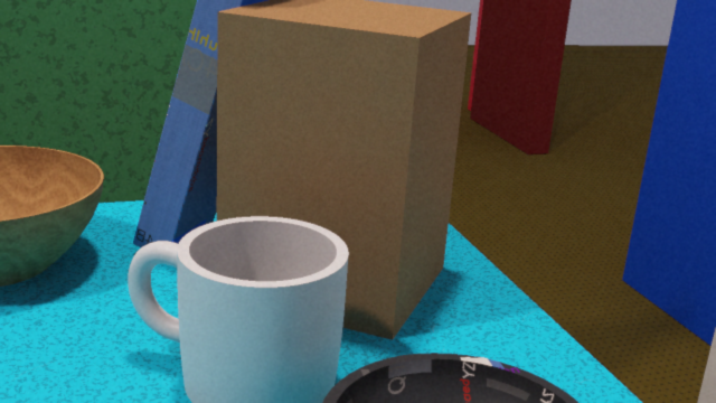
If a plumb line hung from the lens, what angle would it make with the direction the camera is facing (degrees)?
69

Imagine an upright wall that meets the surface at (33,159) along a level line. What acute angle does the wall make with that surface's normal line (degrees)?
78

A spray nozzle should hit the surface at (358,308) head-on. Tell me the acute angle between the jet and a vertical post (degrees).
90

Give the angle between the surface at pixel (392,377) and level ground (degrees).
74

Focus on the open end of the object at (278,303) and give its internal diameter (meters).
0.062

